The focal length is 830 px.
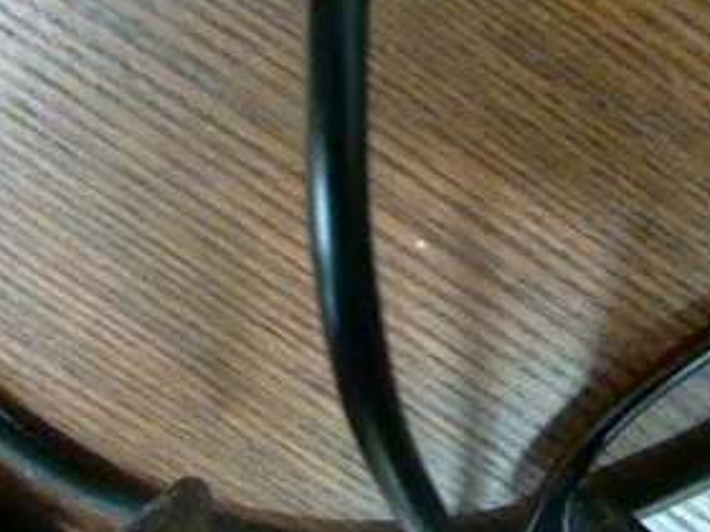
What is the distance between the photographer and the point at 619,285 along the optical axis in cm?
8.8

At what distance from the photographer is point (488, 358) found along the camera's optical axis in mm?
96

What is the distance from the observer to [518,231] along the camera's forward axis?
0.289 feet

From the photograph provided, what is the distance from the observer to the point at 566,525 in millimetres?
95

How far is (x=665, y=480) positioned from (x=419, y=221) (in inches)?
1.66

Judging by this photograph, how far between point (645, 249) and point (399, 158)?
2.8 cm

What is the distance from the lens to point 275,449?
0.358ft

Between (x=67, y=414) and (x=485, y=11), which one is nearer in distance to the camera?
(x=485, y=11)

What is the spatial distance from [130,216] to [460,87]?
0.04 metres

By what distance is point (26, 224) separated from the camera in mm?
104

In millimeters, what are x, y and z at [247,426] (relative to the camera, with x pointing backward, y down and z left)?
(-109, 21, 14)

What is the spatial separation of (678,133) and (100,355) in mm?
76

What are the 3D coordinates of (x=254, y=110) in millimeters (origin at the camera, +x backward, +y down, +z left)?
(-90, -17, 11)

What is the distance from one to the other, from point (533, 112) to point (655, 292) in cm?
2.4

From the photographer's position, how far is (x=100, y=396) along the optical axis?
0.11m

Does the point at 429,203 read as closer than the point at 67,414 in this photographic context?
Yes

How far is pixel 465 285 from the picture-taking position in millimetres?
92

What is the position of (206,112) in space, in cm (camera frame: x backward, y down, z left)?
(-9.1, -1.7, 1.6)

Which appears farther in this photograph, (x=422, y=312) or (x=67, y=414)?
(x=67, y=414)

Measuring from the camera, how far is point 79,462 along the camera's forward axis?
0.12 meters

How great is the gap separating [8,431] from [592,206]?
86mm
